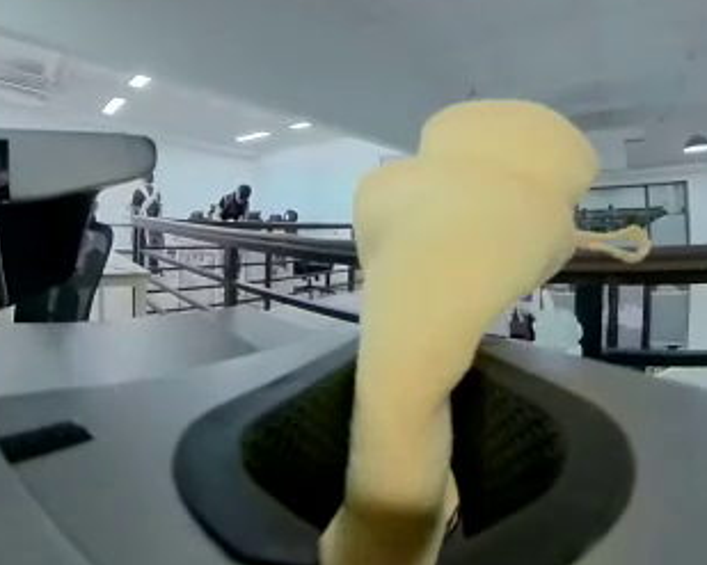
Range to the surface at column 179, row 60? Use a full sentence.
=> From the lens, the surface at column 179, row 60 is about 252.2 cm away.
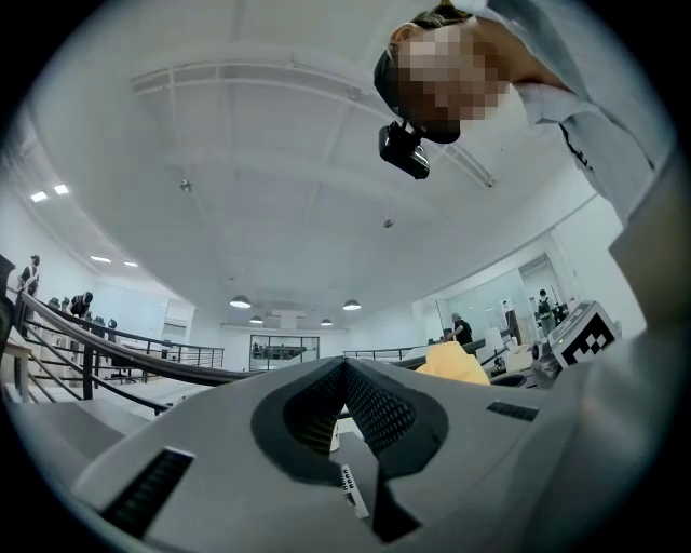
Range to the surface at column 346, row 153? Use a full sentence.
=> From the lens, the surface at column 346, row 153 is about 201.1 cm away.
